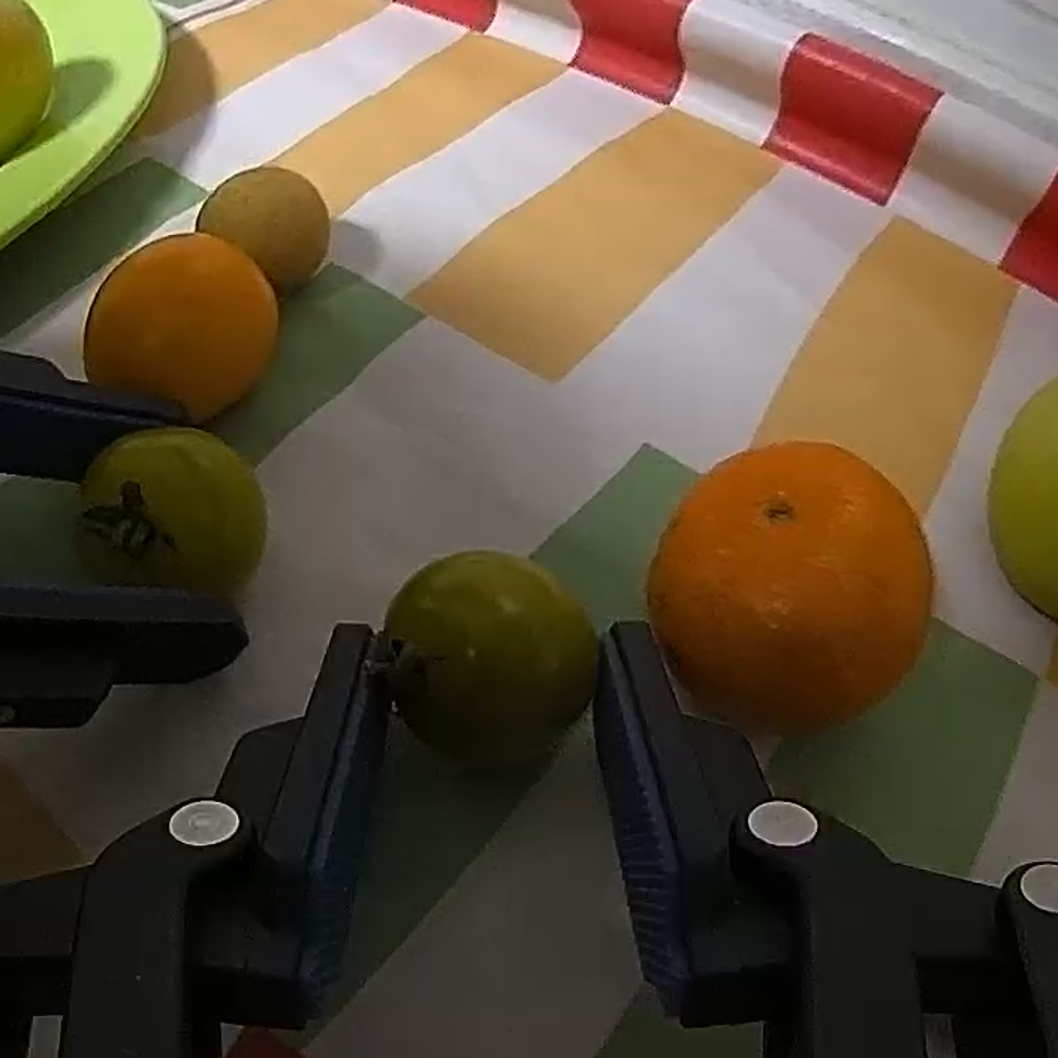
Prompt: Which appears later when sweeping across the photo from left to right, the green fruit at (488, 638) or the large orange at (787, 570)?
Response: the large orange

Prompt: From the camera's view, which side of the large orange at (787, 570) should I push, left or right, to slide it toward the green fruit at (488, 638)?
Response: right

